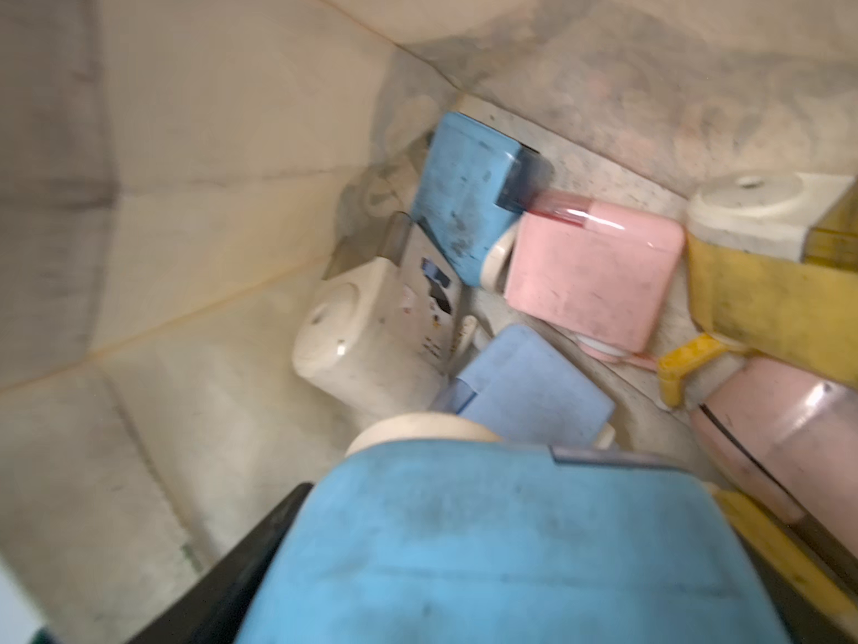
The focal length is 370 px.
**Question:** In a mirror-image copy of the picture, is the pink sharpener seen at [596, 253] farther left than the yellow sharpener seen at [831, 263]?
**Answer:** no

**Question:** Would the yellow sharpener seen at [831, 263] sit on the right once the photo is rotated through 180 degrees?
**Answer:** no

